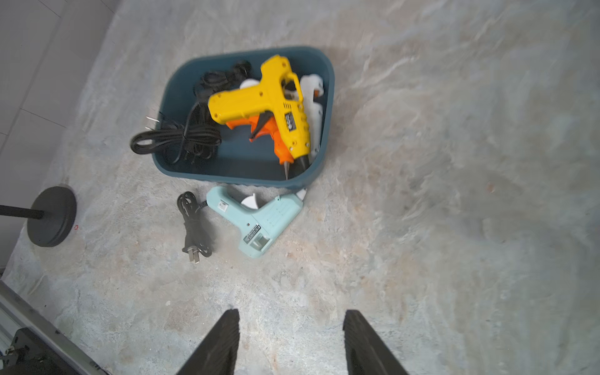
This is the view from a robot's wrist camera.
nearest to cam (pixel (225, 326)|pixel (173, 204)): pixel (225, 326)
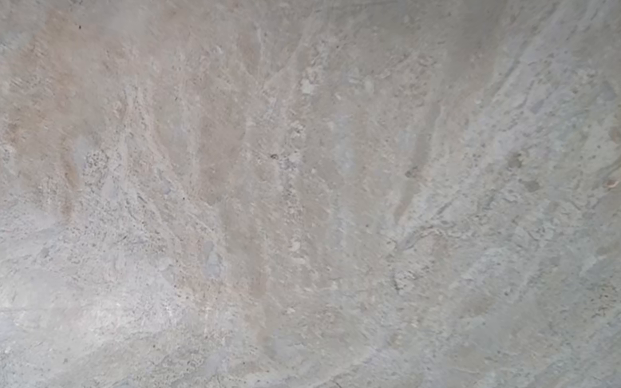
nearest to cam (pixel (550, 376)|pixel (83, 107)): pixel (83, 107)
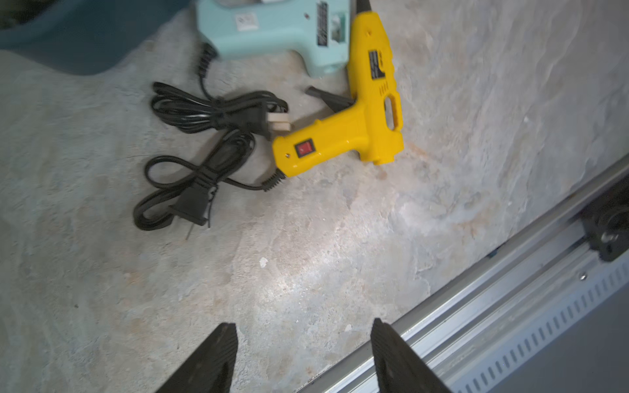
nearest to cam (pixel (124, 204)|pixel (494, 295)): pixel (124, 204)
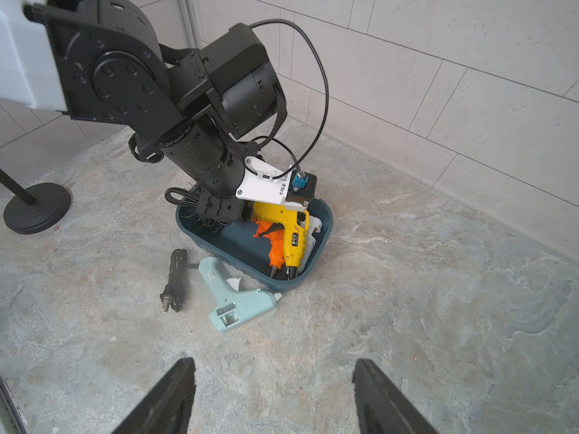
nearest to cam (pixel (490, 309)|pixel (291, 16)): pixel (490, 309)
